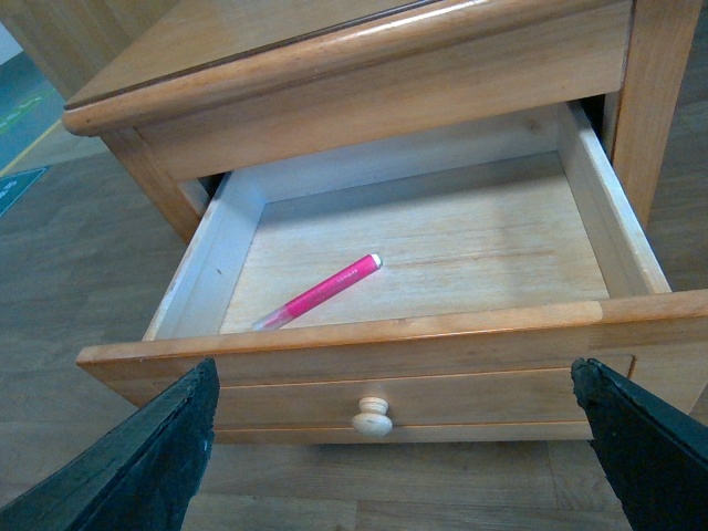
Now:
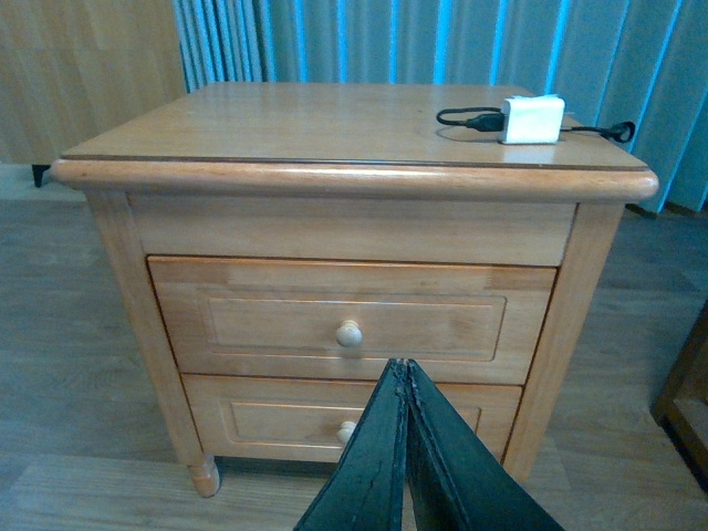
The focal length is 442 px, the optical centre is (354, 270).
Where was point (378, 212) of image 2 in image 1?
[383, 80]
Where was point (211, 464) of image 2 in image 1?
hidden
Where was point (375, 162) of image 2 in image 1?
[361, 20]
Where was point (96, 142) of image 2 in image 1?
[94, 82]
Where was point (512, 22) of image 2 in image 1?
out of view
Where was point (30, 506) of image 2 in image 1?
hidden
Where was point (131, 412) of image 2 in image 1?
hidden
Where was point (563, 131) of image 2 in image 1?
out of view
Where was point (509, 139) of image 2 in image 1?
out of view
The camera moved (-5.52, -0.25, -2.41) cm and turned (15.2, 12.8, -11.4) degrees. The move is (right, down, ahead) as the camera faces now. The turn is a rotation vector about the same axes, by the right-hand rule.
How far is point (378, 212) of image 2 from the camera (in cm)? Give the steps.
In image 1: (383, 80)
Lens distortion: small
Corrected for the turn = (383, 80) rotated by (-15.2, -12.8, 11.4) degrees = (309, 206)
Parallax in x = 309 - 378 = -69 px
Pixels from centre = 309 - 354 = -45 px
Depth = (focal length * move right - pixels from centre * move ahead) / parallax = (442 * (-5.52) - (-45) * (-2.41)) / (-69) = (-2439.84 - 108.45) / (-69) = -2548.29 / (-69) = 36.9 cm
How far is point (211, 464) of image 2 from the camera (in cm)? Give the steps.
In image 1: hidden, so can't triangulate
Depth ~ 60.7 cm
